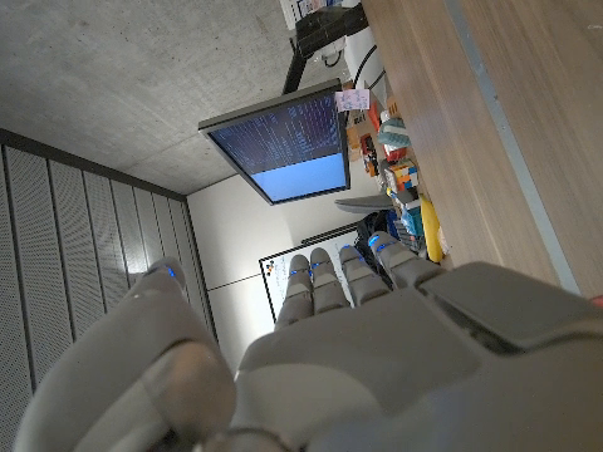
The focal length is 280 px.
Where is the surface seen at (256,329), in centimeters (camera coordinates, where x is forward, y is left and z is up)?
(230.9, 39.0, -81.6)

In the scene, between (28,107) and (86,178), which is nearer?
(28,107)

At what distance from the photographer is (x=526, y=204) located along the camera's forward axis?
0.273 m

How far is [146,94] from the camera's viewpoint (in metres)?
1.356

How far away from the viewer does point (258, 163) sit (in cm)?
93.1

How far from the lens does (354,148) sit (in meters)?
1.756

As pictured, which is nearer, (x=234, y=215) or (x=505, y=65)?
(x=505, y=65)

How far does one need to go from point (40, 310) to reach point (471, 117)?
167.5 centimetres

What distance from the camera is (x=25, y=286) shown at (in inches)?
43.91

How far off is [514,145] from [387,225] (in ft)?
4.500

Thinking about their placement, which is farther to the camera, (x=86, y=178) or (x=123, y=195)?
(x=123, y=195)

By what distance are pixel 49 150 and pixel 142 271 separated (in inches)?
32.84

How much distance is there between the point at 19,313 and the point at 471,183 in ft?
5.370

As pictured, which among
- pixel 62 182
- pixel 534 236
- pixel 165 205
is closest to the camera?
pixel 534 236

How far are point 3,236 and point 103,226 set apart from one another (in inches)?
20.83

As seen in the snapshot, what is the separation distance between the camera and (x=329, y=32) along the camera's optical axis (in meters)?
0.687

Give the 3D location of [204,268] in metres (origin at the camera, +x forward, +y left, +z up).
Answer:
(2.490, 0.914, -0.363)

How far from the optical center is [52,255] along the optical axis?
4.141ft

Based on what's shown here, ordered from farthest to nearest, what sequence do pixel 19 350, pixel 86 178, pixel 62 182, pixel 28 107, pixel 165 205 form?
pixel 165 205
pixel 86 178
pixel 62 182
pixel 28 107
pixel 19 350

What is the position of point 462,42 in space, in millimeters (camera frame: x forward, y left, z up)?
(296, -153, 162)

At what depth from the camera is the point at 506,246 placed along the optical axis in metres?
0.327

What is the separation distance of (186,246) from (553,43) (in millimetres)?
2483

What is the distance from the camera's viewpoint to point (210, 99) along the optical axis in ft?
5.107
